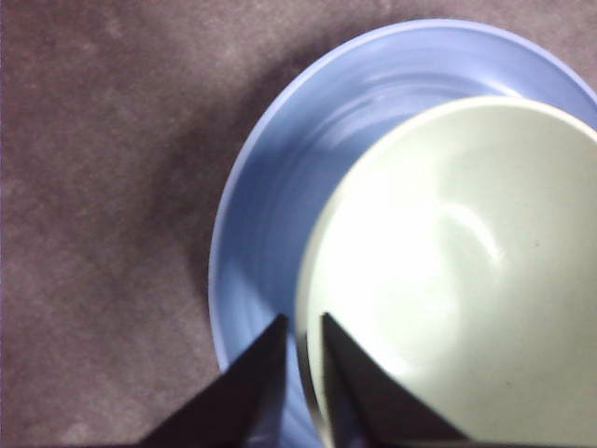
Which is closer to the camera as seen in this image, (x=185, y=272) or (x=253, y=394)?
(x=253, y=394)

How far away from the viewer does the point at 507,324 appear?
165 millimetres

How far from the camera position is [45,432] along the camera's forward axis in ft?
0.497

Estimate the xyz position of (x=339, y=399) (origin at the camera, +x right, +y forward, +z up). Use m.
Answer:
(0.007, 0.092, -0.038)

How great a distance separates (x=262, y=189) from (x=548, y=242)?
0.109 m

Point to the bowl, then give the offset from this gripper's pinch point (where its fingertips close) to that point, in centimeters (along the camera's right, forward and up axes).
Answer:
(456,272), offset (5.8, 4.2, 1.1)

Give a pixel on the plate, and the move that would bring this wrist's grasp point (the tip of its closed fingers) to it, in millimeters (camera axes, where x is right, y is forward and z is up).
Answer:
(279,186), offset (-11, 41, 45)

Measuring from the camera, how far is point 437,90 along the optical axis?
0.184m

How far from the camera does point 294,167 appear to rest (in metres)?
0.167

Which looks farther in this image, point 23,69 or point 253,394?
point 23,69

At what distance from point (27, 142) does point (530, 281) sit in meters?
0.194

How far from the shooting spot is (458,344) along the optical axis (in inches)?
6.46

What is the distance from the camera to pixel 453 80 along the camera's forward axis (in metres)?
0.184

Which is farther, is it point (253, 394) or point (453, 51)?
point (453, 51)

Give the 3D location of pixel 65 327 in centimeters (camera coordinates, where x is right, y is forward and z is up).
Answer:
(-8.7, 15.4, -3.7)

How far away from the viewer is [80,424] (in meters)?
0.154

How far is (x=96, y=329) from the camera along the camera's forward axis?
0.515 ft

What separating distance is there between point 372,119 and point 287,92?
0.043 metres

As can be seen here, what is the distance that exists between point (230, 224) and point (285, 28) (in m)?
0.090
